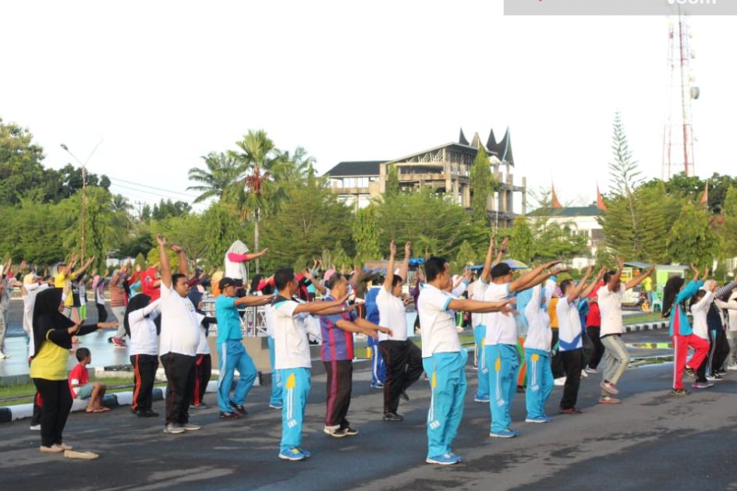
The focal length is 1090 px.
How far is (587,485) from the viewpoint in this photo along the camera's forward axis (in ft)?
30.0

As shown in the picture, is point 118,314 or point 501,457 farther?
point 118,314

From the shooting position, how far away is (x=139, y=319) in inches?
548

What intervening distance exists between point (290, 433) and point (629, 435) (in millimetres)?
4127

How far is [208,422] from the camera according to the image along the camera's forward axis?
13546 mm

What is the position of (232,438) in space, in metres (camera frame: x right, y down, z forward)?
(-1.52, 2.14, 12.10)

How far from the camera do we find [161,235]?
35.6ft

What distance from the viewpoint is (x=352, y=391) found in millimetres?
17453

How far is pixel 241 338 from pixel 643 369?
33.8 feet

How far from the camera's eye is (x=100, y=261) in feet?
202

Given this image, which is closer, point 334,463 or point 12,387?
point 334,463

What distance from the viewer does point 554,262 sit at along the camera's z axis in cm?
1222

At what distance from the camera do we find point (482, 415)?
14145 mm

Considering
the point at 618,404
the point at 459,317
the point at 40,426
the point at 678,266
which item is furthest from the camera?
the point at 678,266

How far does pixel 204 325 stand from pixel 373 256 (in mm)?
61938

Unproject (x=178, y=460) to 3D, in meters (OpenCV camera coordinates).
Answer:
(-1.82, 2.07, 10.48)

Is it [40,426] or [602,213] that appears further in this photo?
[602,213]

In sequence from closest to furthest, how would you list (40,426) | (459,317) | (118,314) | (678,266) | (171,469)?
(171,469) < (40,426) < (118,314) < (459,317) < (678,266)

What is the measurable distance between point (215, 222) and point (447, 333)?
187 ft

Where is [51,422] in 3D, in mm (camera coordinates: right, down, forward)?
(-3163, 1768, 10852)

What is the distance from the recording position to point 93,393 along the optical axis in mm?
14548

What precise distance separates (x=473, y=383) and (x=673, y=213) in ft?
193

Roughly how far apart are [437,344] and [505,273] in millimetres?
2435
